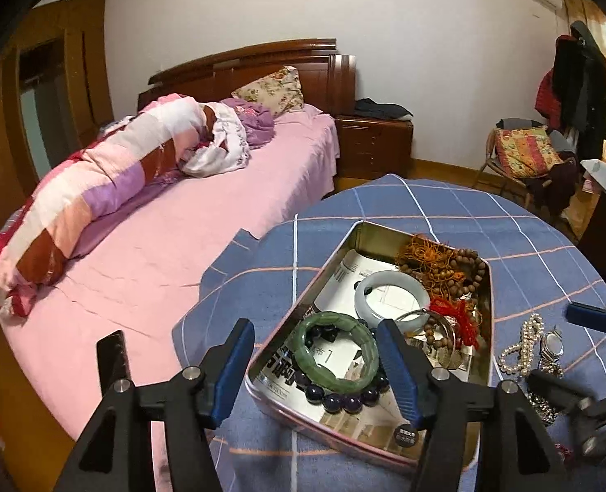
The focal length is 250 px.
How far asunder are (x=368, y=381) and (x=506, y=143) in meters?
1.632

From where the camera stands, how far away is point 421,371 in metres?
0.073

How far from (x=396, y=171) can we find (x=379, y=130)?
32.5 centimetres

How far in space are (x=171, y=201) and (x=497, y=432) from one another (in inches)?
34.51

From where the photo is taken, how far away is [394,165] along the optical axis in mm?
1644

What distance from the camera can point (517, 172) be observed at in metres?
0.979

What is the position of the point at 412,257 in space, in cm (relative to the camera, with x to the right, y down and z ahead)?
(10.6, 1.0, 22.9)

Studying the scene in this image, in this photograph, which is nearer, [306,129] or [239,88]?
[306,129]

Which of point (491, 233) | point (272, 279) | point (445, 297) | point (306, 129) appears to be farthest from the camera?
point (306, 129)

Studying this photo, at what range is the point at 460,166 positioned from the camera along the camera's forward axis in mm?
1874

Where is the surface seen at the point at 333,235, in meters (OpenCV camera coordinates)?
(0.036, -0.013, 0.301)

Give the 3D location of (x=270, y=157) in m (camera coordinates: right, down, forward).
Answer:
(-0.135, -0.364, 0.989)

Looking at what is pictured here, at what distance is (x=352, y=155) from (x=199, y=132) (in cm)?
110.6

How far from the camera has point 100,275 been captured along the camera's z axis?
0.484 m

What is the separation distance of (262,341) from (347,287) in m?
0.098

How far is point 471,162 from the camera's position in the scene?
1.818 metres

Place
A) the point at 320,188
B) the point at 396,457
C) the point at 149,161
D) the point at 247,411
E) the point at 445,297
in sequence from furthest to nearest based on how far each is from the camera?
the point at 320,188, the point at 149,161, the point at 445,297, the point at 247,411, the point at 396,457

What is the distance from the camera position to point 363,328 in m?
0.185

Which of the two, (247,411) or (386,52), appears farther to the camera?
(386,52)

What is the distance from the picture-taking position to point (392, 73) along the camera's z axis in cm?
154.6

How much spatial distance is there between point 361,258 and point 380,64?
1.970 metres

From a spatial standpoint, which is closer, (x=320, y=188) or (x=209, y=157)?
(x=209, y=157)

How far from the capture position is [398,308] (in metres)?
0.221
